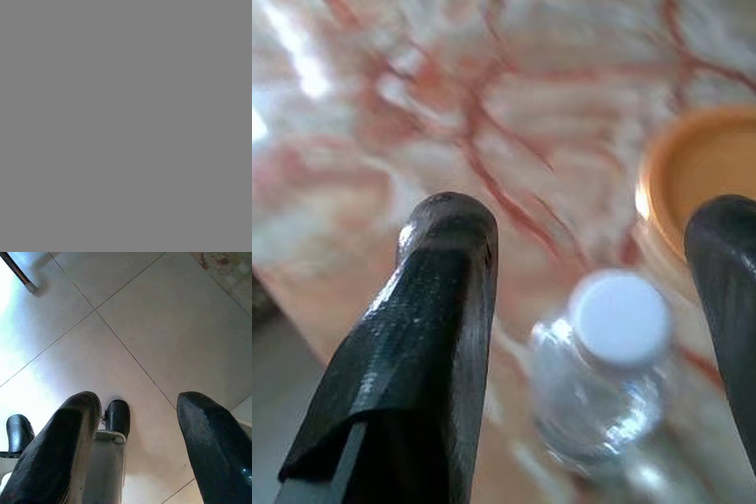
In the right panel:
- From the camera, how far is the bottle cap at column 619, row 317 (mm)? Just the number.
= 138
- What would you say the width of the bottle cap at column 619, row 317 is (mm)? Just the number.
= 27
